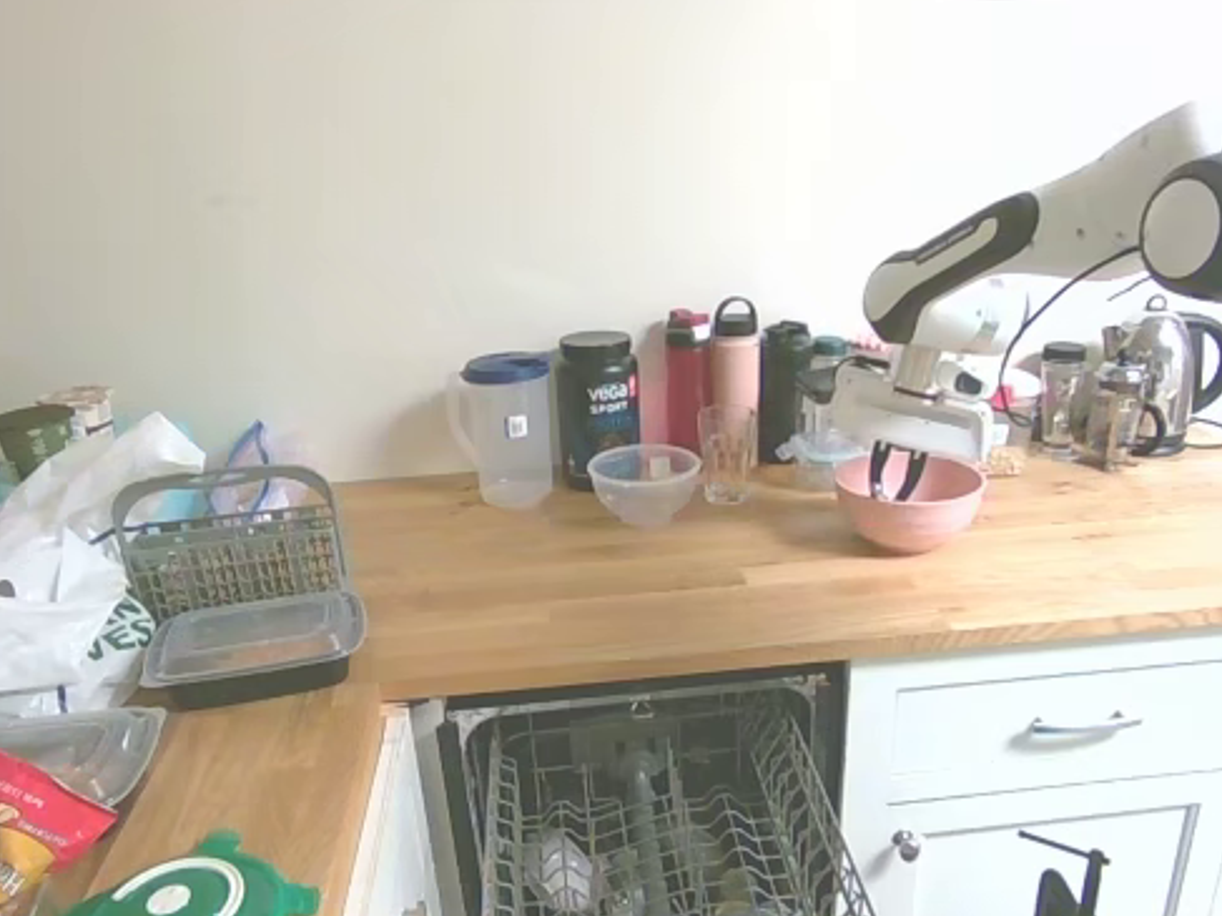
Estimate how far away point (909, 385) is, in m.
1.186
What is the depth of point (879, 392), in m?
1.228
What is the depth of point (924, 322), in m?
1.059
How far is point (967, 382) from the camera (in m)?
1.168
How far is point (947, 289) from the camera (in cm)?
99.7
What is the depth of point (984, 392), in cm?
116.2
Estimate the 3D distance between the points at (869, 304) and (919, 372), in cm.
13.7
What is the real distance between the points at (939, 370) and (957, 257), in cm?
21.9
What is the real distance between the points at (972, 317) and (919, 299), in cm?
7.9
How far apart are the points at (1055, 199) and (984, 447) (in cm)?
36.0
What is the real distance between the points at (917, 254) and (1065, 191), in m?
0.170
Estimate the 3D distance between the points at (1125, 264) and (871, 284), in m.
0.273
